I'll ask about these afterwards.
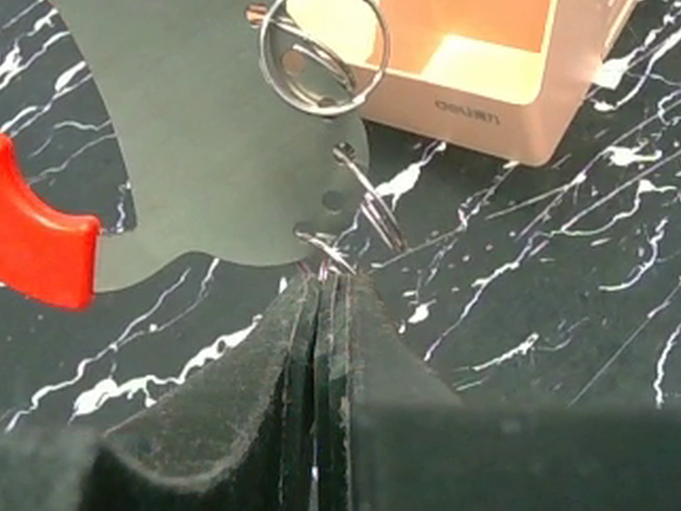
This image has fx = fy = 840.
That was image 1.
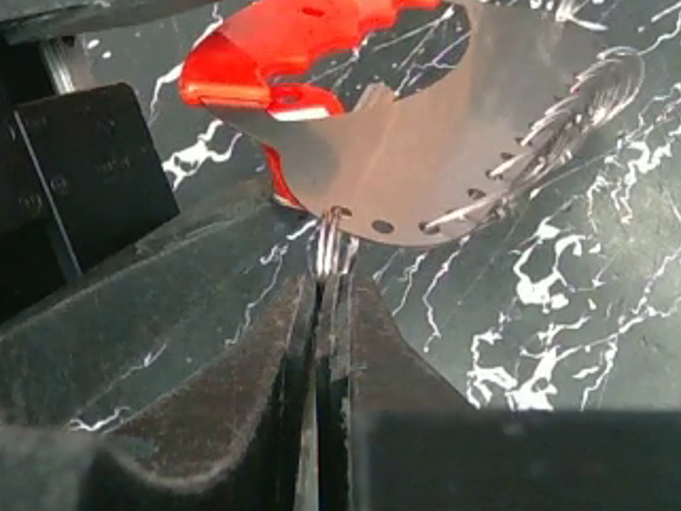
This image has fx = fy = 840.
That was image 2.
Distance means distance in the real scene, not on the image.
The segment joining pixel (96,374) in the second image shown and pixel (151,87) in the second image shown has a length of 0.337 m.
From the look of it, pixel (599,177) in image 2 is 0.397 m from the camera.
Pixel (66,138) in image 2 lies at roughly 0.192 m from the camera.
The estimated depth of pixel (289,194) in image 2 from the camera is 0.184 m.
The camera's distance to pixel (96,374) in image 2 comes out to 0.161 m.
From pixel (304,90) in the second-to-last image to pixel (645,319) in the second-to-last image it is 0.206 m.
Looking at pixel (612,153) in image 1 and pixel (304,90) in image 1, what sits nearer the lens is pixel (304,90) in image 1.
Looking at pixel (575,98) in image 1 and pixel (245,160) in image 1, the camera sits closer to pixel (245,160) in image 1.
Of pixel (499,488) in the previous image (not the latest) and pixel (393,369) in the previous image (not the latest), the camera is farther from pixel (393,369) in the previous image (not the latest).
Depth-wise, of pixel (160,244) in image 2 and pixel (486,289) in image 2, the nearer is pixel (160,244) in image 2.
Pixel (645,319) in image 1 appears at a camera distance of 0.306 m.
